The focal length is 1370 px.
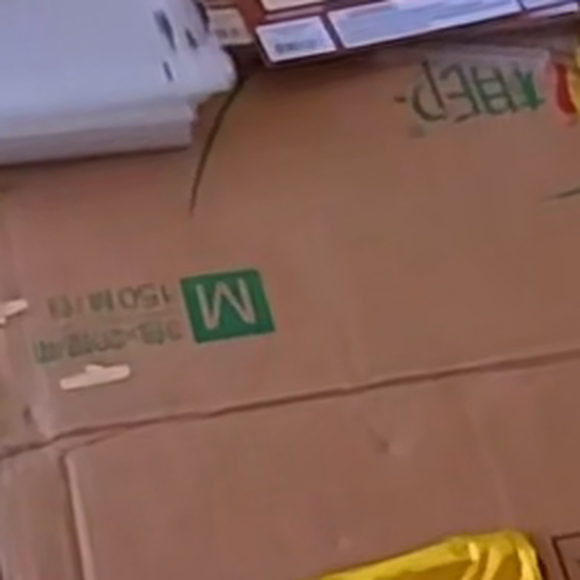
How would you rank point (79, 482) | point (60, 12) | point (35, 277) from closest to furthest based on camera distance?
point (79, 482) → point (35, 277) → point (60, 12)

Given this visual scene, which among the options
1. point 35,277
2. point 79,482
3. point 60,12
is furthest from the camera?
point 60,12

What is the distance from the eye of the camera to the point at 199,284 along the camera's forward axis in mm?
567

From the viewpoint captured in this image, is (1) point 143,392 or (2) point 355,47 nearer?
(1) point 143,392

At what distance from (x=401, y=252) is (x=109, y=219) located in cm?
12.5

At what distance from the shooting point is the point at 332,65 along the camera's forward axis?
25.34 inches

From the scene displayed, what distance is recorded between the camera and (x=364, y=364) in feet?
1.811

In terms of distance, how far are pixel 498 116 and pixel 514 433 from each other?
0.169 m

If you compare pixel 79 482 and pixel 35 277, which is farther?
pixel 35 277

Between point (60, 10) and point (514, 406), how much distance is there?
0.885 ft

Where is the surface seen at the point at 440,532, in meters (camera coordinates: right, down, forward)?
(0.057, 0.091, 0.513)

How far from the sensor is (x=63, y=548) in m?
0.494

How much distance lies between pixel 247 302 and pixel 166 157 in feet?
0.268

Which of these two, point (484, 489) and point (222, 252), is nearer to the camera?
point (484, 489)

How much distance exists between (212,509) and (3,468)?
8.0 cm

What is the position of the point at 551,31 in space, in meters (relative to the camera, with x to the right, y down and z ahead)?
(0.125, -0.124, 0.667)

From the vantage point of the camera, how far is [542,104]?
65.0cm

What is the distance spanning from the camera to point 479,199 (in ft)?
1.998

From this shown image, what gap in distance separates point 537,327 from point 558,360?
17 mm

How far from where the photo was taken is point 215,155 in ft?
1.977

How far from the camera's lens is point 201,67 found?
596 millimetres

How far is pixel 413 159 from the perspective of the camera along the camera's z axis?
619 millimetres

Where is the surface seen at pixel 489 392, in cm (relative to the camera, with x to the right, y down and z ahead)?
(8.0, 4.1, 55.2)
